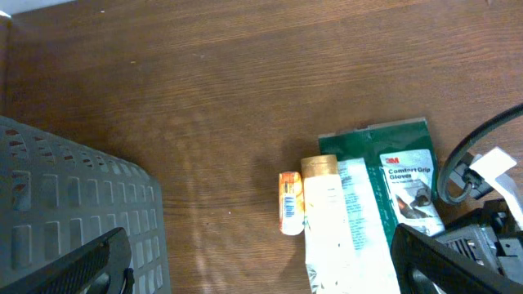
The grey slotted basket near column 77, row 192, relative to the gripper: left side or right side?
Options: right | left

left

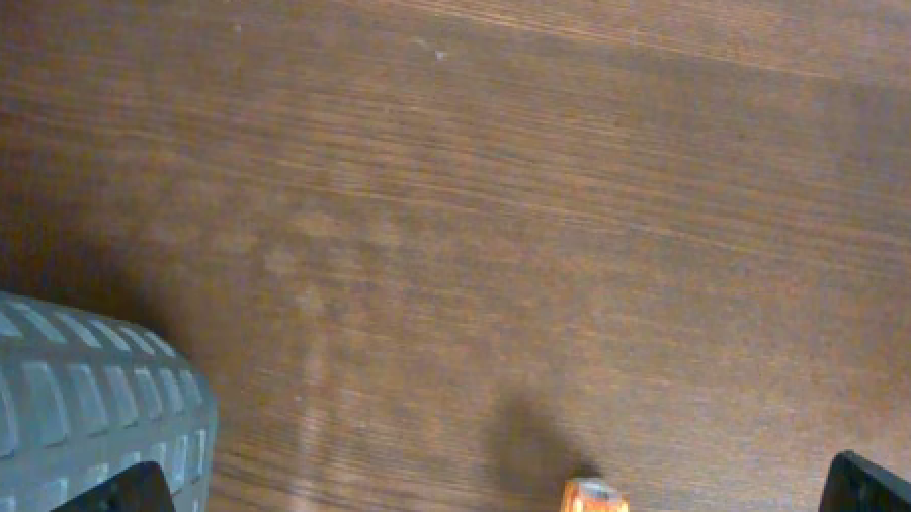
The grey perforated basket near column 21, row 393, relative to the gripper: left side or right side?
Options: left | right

left

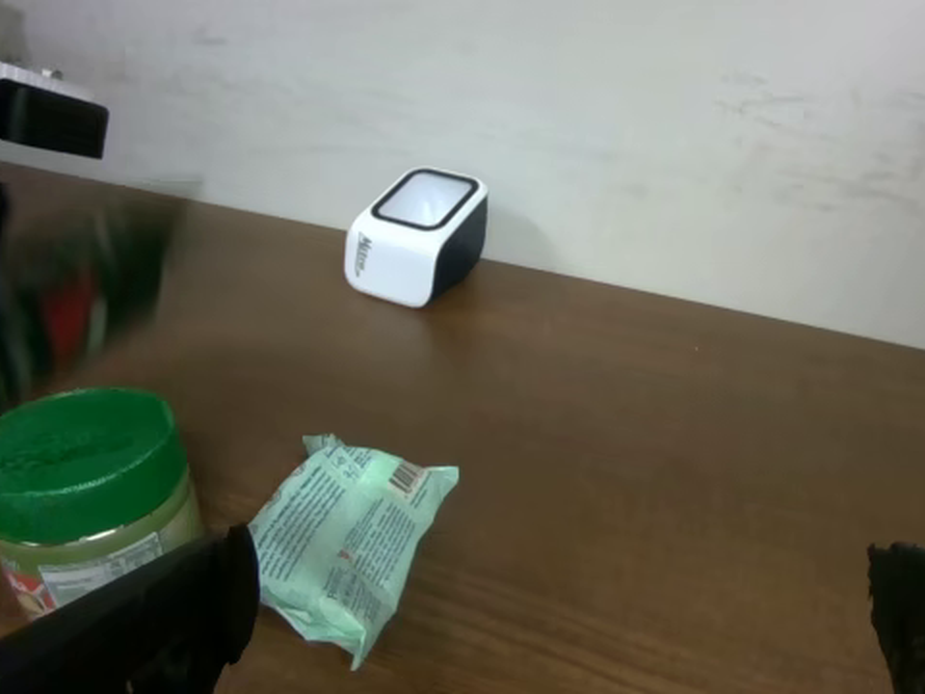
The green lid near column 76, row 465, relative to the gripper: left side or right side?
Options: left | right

left

